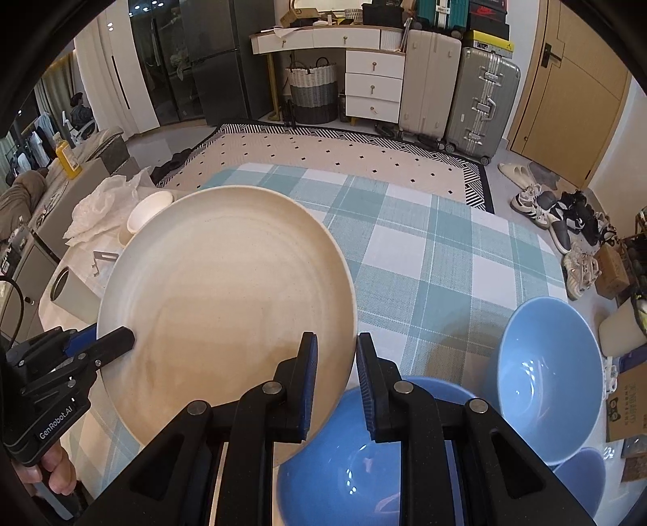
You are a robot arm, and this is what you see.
Give the 3D distance separating the surface at x=405, y=313 and the surface at x=520, y=397. Answer: about 207 mm
What's the z-distance of the surface at x=162, y=390 from the camera? Answer: about 146 mm
please estimate depth for the table at x=445, y=259 Answer: about 351 mm
